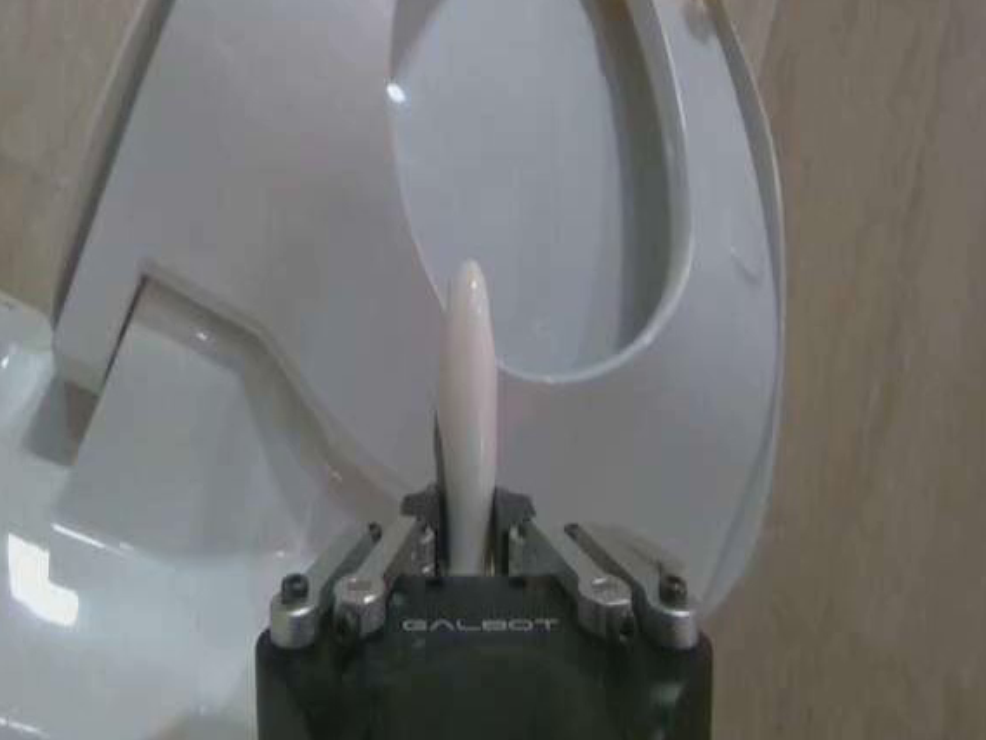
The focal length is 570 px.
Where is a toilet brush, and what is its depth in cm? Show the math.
Location: (467, 370)
Endpoints: (436, 417), (497, 417)
Size in the image = 497 - 436 = 61 px
Real size ≈ 2.0 cm
Distance from the camera = focal length × real size / size in the image = 570 × 2.0 / 61 = 18.7 cm
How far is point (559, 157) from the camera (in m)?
0.412
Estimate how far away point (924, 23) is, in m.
0.701
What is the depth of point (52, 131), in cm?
53.4
